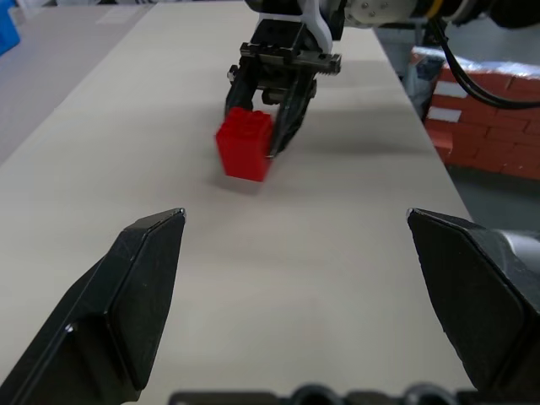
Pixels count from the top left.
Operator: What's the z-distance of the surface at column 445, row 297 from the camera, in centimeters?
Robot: Estimated at 8.2 cm.
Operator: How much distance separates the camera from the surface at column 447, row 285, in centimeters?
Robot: Close to 8.1 cm.
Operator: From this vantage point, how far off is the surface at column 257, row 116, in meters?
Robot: Roughly 0.225 m.
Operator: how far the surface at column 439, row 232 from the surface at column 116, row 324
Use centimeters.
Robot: Close to 7.7 cm.
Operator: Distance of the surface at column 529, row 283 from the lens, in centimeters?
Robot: Close to 6.1 cm.
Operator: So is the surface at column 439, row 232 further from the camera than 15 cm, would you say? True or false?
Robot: False
